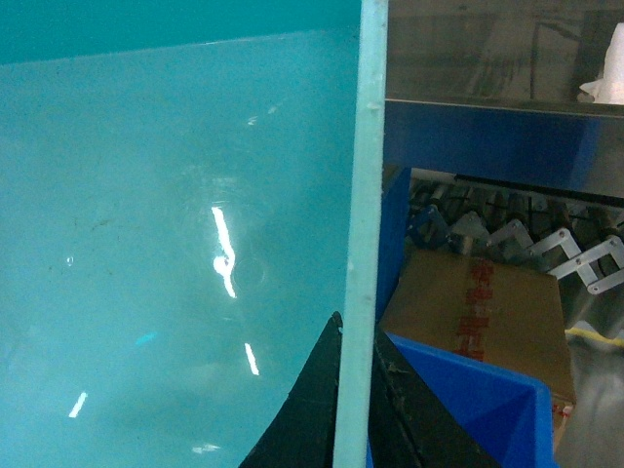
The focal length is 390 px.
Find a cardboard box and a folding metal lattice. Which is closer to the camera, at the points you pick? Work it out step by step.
Cardboard box: pixel (478, 312), depth: about 87.9 cm
Folding metal lattice: pixel (581, 260), depth: about 98.9 cm
Depths: 87.9 < 98.9
Answer: cardboard box
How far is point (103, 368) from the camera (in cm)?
17.0
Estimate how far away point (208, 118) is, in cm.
17.4
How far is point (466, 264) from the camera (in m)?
1.056
